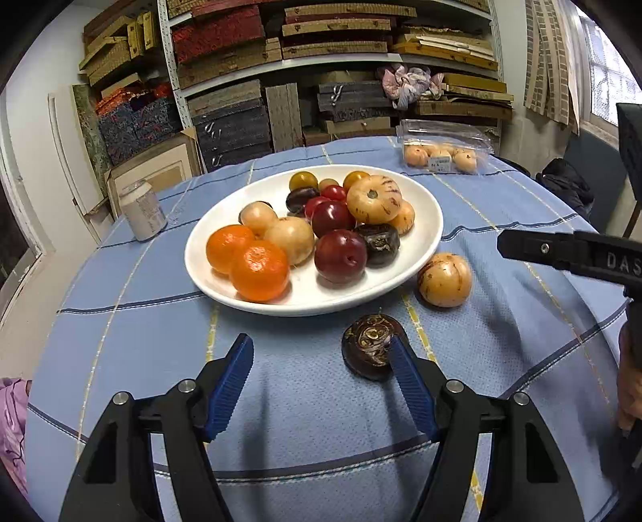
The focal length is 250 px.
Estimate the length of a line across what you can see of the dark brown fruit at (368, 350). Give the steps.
True size ≈ 4.2 cm
Endpoints: (356, 375), (387, 315)
Size in pixels = √((387 − 356)² + (375 − 315)²) = 68 px
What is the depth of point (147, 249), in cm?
30.8
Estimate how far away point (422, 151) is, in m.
0.372
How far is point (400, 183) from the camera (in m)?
0.271
